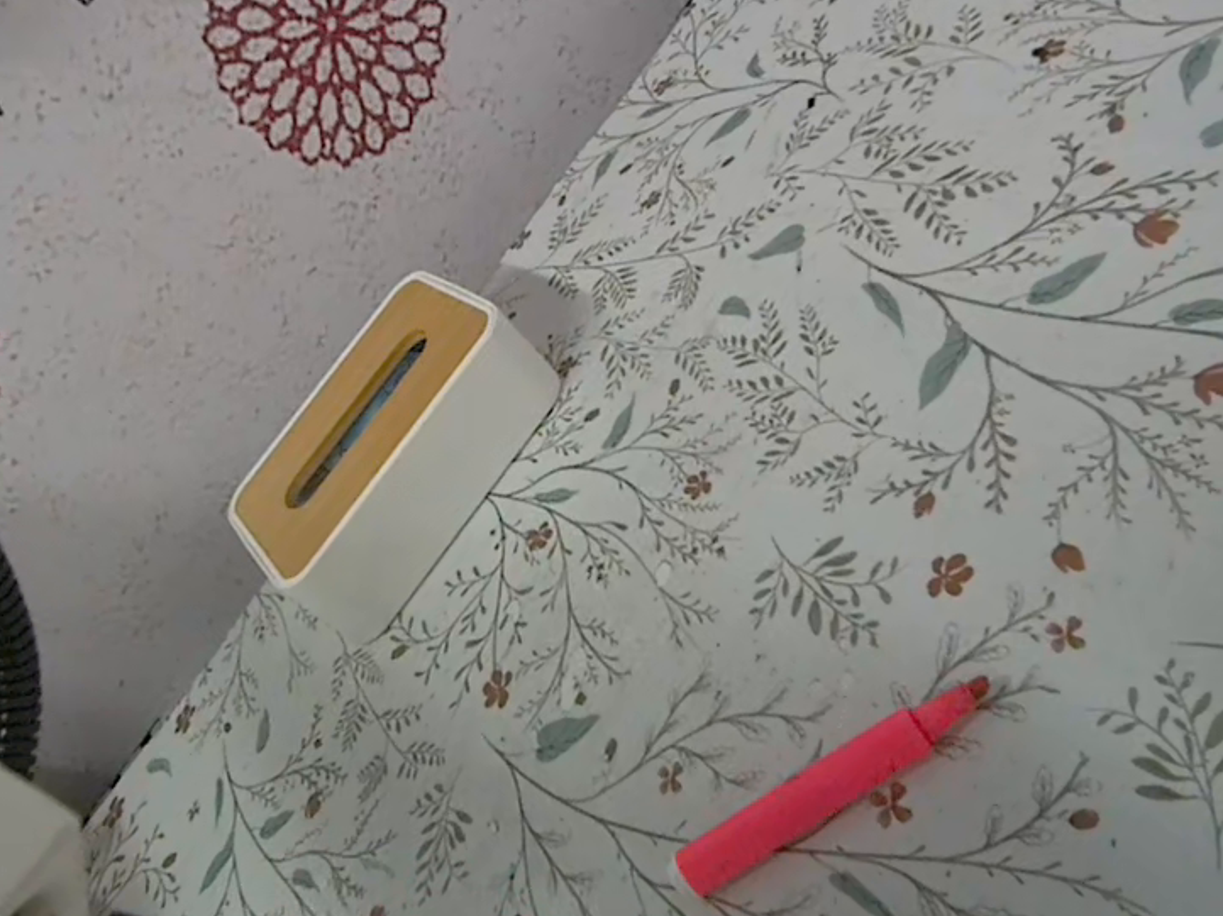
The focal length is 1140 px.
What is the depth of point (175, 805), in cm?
63.4
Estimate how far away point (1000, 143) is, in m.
0.51
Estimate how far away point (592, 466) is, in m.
0.57
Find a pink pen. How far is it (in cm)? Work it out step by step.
Position in the image: (898, 742)
Edge pixels: (683, 881), (986, 684)
Size in the image = sqrt((986 - 683)**2 + (881 - 684)**2) = 361 px
Actual size ~ 11.8 cm
Depth = focal length * actual size / size in the image = 1140 * 11.8 / 361 = 37.3 cm
